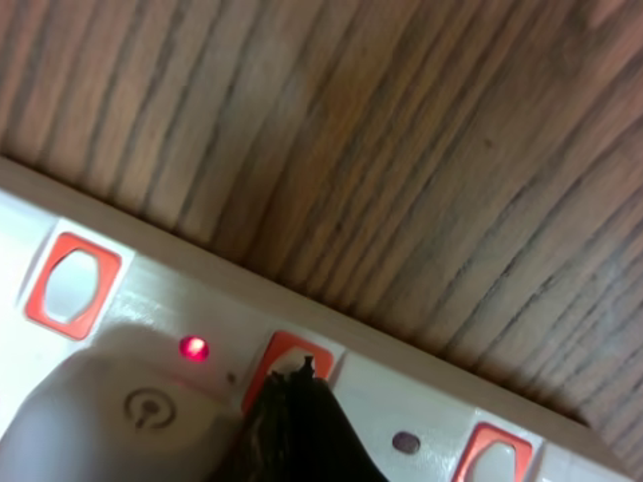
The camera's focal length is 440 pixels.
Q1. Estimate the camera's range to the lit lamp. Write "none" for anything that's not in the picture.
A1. 0.100 m

